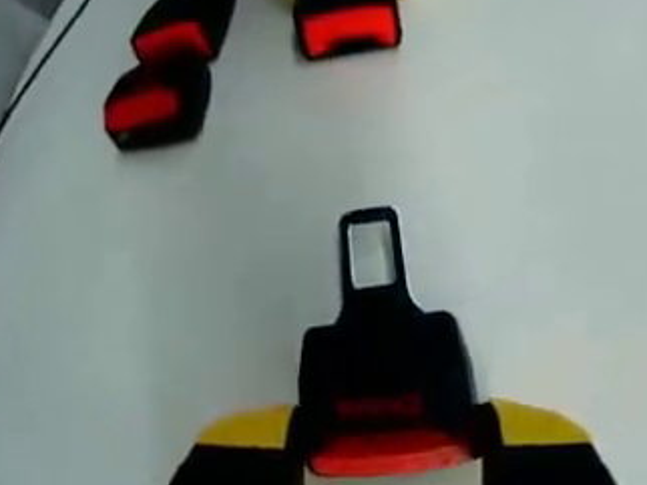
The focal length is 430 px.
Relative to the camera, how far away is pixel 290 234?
0.165m

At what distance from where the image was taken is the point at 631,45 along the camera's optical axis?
164 millimetres

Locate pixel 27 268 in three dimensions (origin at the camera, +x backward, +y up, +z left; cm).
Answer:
(-19.8, -1.7, 17.0)

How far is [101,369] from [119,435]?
0.030 meters

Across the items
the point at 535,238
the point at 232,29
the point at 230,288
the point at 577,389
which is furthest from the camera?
the point at 232,29

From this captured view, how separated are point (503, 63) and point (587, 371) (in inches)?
5.62

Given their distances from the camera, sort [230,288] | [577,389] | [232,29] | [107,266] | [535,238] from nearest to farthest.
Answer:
[577,389], [535,238], [230,288], [107,266], [232,29]

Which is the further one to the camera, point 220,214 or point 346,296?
point 220,214

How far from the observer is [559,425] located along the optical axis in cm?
8.1

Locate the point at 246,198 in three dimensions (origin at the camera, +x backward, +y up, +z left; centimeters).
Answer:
(-17.7, 1.8, 3.3)

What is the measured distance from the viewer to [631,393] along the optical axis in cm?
11.0

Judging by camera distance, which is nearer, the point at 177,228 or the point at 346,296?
the point at 346,296

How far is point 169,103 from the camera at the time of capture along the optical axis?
179mm

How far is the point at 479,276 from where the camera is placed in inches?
5.54

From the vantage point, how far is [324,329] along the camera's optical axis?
128mm

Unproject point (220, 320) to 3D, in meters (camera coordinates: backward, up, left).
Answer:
(-0.158, -0.030, 0.040)

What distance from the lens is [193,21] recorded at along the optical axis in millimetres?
196

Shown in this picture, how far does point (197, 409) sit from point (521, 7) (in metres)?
0.252

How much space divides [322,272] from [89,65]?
0.253 meters

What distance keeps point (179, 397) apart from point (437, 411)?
0.098 metres

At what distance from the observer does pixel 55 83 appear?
27.0 cm

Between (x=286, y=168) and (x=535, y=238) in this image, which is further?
(x=286, y=168)

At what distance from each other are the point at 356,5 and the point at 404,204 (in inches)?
3.81
